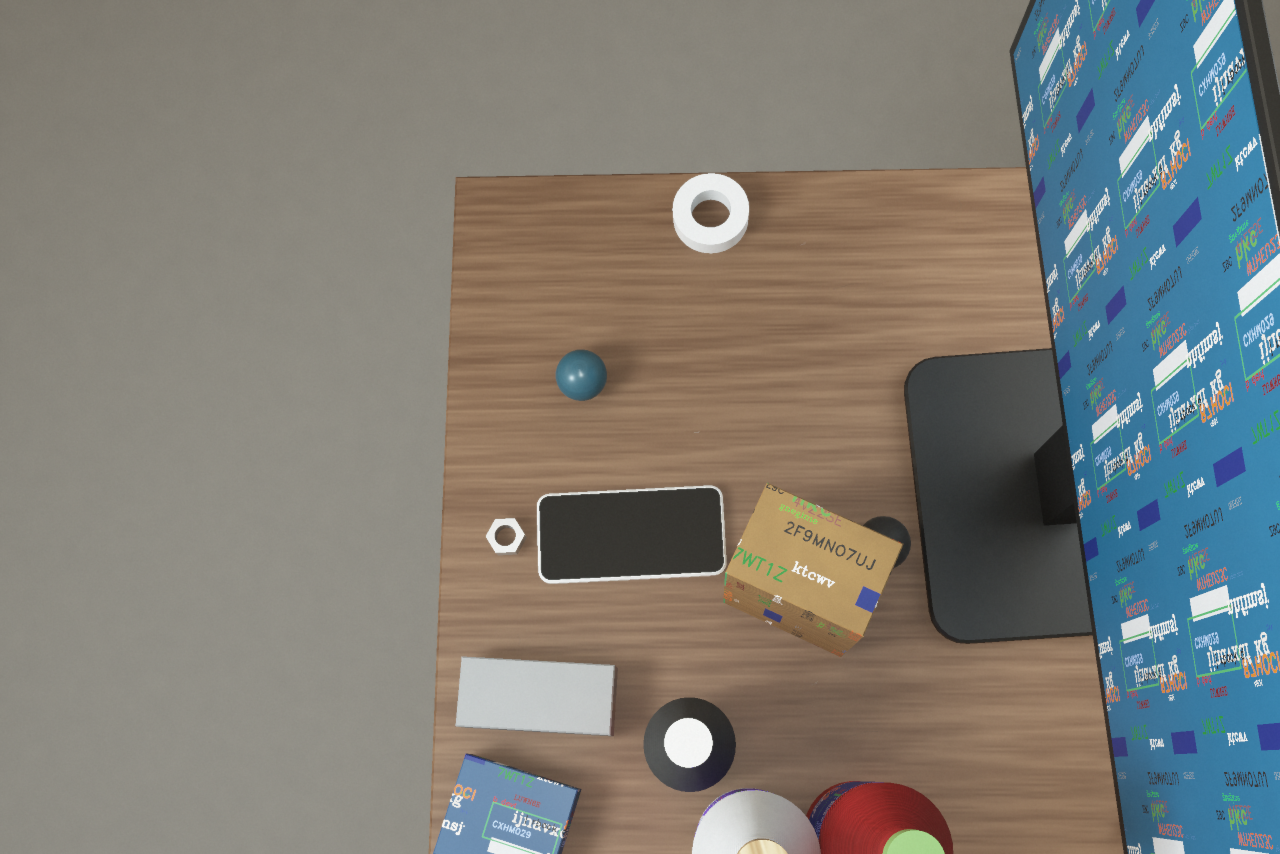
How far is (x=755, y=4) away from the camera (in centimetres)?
209.1

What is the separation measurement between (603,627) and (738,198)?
35.3cm

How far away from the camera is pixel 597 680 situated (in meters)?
0.994

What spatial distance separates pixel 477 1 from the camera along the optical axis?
83.33 inches

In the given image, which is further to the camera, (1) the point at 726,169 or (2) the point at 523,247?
(1) the point at 726,169

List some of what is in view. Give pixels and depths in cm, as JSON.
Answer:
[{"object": "phone", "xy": [631, 534], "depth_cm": 104.4}, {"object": "bottle", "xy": [689, 744], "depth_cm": 86.1}]

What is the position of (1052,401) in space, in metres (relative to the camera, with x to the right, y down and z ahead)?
(0.314, -0.019, 1.051)

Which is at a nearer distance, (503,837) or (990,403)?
(503,837)

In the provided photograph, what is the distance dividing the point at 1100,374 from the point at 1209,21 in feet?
0.832

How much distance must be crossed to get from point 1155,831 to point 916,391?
38.3 cm

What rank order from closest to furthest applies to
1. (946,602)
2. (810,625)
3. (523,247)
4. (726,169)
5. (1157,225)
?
(1157,225), (810,625), (946,602), (523,247), (726,169)

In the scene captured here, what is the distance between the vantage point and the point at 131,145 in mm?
2087

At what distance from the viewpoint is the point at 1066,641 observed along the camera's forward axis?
3.335 feet

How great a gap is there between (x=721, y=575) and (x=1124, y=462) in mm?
341

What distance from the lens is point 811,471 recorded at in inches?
41.62

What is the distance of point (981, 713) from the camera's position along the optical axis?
39.65 inches

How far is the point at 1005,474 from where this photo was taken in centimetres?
103.9

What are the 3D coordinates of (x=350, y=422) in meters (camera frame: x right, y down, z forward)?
(-0.412, -0.006, 1.962)
